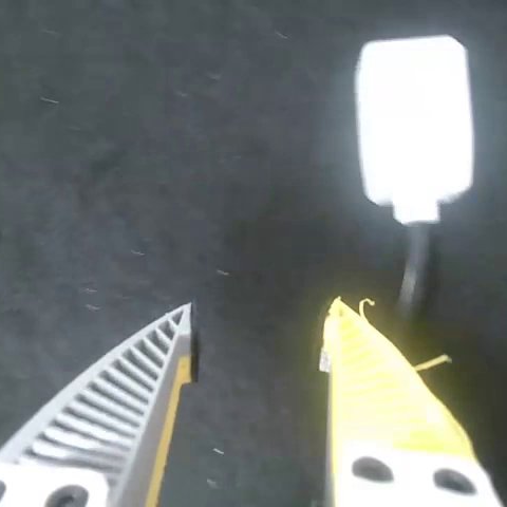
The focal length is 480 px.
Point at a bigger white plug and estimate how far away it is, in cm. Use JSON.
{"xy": [413, 100], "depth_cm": 14.2}
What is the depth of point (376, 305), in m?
0.162
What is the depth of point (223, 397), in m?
0.163
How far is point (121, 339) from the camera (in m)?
0.171
